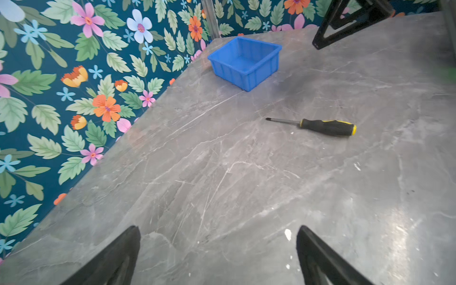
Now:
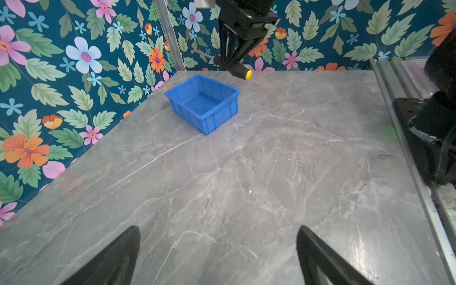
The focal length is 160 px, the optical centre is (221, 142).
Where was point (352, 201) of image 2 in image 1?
[395, 136]
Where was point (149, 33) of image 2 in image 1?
[189, 1]
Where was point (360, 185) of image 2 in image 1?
[406, 123]
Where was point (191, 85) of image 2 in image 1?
[231, 48]
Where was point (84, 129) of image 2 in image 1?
[142, 93]
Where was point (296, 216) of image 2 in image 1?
[336, 149]
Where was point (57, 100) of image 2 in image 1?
[123, 67]
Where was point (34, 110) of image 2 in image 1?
[109, 75]
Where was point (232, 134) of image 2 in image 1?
[272, 89]
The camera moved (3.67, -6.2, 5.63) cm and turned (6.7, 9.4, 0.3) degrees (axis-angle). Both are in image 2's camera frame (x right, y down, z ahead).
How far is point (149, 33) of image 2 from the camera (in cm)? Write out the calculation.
Match in image 1: (189, 1)
Lens distortion: small, but non-square pixels can throw off triangulation
Estimated depth ≈ 60.2 cm
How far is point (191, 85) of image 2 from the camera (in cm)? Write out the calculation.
Match in image 1: (231, 48)
Lens distortion: small, but non-square pixels can throw off triangulation
Estimated depth ≈ 52.9 cm
